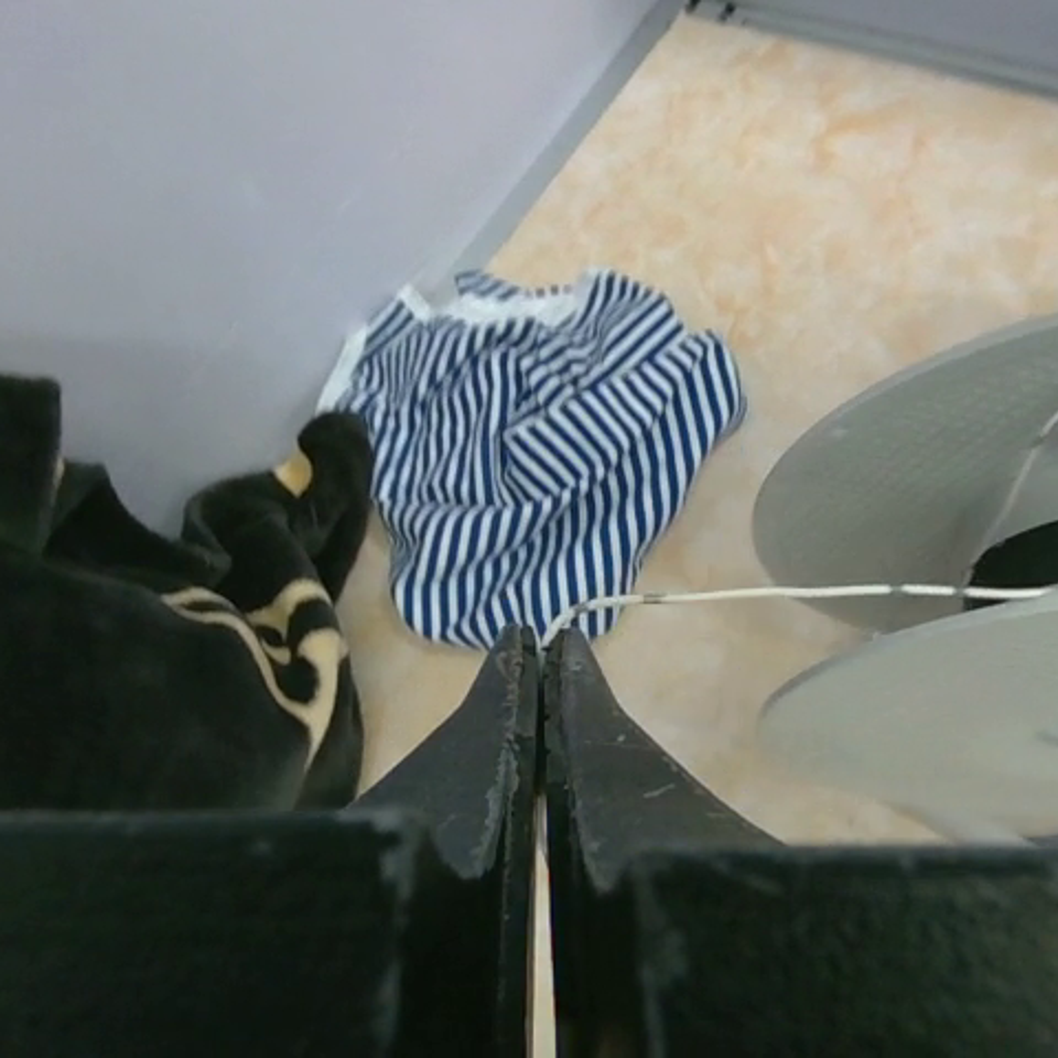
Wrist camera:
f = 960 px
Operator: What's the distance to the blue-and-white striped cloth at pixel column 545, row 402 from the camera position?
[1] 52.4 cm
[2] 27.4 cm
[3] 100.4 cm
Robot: 1
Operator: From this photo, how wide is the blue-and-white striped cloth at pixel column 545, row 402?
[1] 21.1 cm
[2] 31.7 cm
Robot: 1
